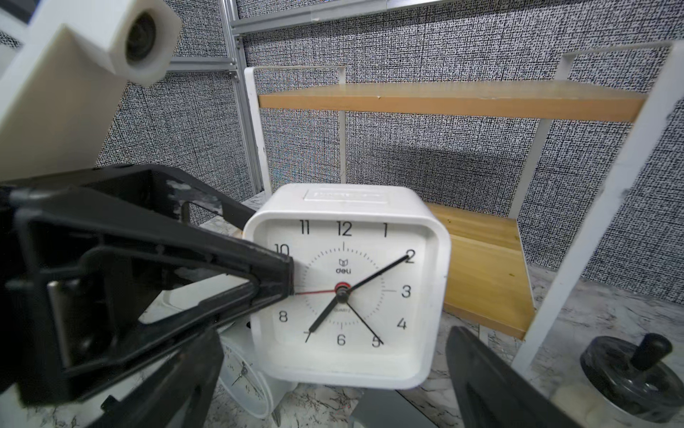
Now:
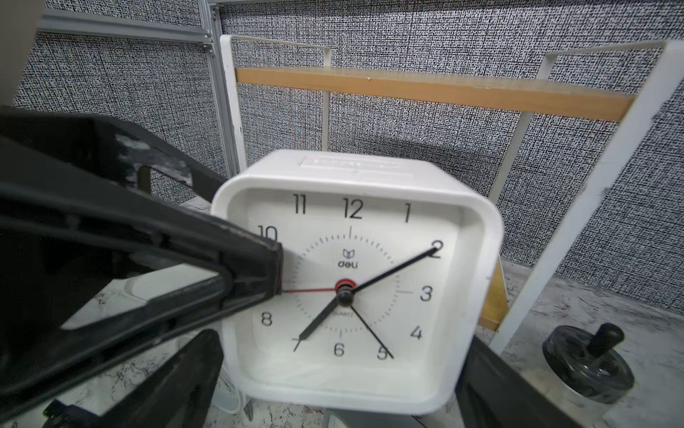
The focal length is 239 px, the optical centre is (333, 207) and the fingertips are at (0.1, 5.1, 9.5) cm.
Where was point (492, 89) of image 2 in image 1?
[498, 99]
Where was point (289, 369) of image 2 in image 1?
[303, 356]
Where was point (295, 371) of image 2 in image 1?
[307, 358]
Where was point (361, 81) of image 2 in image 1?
[372, 99]
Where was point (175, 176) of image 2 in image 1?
[209, 208]
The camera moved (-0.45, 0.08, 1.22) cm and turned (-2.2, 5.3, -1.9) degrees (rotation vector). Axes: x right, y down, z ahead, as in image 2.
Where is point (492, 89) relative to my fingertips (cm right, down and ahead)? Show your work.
Same point in image 1: (498, 99)
Lens distortion: small
Without the rotation = (498, 99) rotated by (2.2, -5.3, 1.9) degrees = (473, 99)
Shift in x = 473 - 492 = -19 px
Pixels from centre = 473 - 333 = 140 px
Depth = (focal length * move right - pixels from centre * move ahead) / shift = (239 * (-0.45) - 140 * 1.22) / (-19) = (-107.55 - 170.8) / (-19) = -278.35 / (-19) = 14.7 cm
Right of the camera ≈ 9.8 cm
Down from the camera ≈ -6.8 cm
Offset = (right, down, depth) - fingertips = (9.8, -6.8, 14.7) - (0.1, 5.1, 9.5) = (9.7, -11.9, 5.2) cm
Between the fingers? no
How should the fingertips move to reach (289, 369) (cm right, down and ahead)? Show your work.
Same point in image 1: (303, 356)
Lens distortion: small, but non-square pixels can throw off triangulation
Depth ≈ 9.2 cm
Right of the camera ≈ -1.7 cm
Down from the camera ≈ 5.8 cm
Offset = (right, down, depth) - fingertips = (-1.7, 5.8, 9.2) - (0.1, 5.1, 9.5) = (-1.8, 0.7, -0.3) cm
Between the fingers? yes
